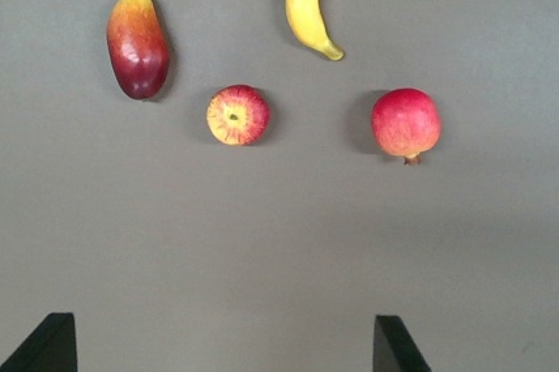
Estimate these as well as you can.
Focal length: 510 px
How far in front of the end effector tip, along its axis, is the apple? Tell me briefly.
Around 0.404 m forward.

